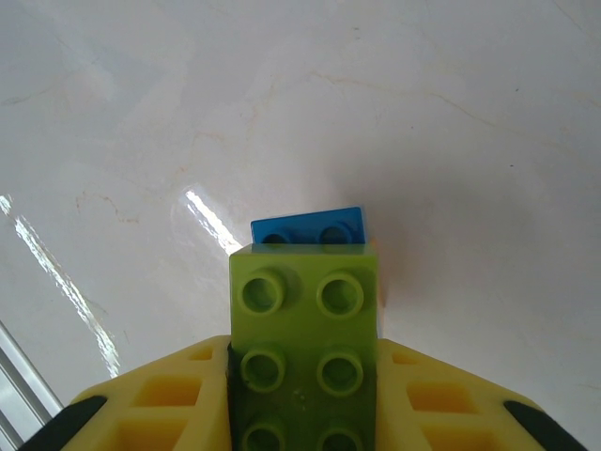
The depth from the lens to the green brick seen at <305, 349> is 76mm.
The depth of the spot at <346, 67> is 147mm.
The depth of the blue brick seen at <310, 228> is 98mm.
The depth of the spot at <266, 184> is 161mm.
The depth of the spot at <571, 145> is 132mm.
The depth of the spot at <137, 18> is 164mm.
